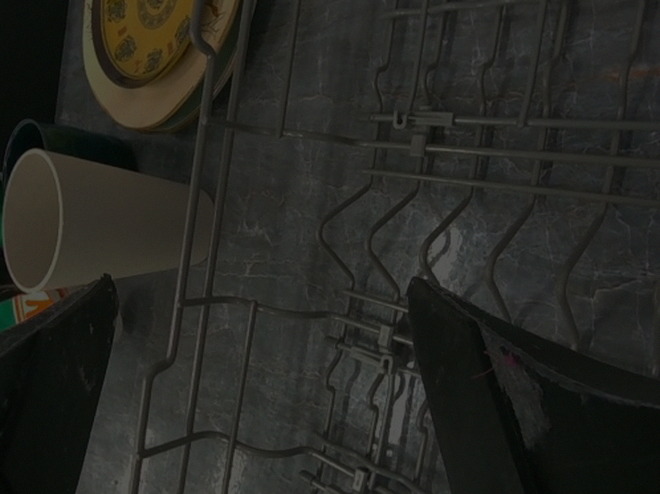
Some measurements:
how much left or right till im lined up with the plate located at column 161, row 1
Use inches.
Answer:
Left 3.1 inches
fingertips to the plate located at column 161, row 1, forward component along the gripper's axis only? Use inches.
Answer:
12.3 inches
